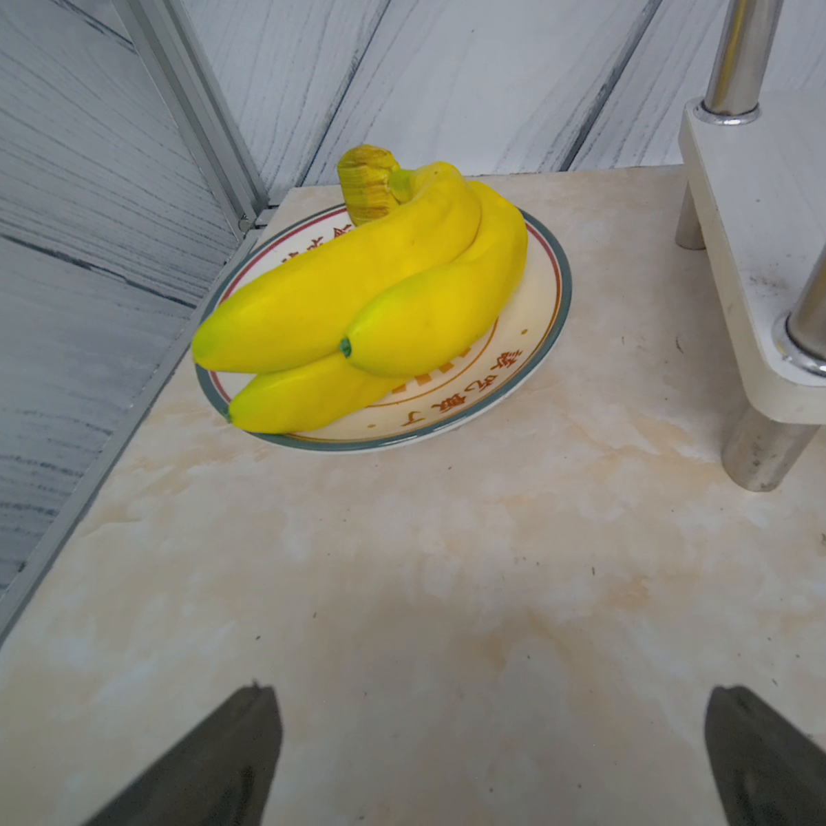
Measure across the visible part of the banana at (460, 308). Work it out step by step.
Real span ≈ 3.5 cm
Edge pixels: (418, 273), (485, 330)
Apparent span = √((485 - 418)² + (330 - 273)²) = 88 px
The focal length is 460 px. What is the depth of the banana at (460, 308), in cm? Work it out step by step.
Depth = focal length · real span / apparent span = 460 · 3.5 / 88 = 18.3 cm
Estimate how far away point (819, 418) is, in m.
0.139
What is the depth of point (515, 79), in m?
0.329
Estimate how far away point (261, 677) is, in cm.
16.5
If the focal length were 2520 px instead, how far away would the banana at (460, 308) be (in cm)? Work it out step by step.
Depth = focal length · real span / apparent span = 2520 · 3.5 / 88 = 100.2 cm
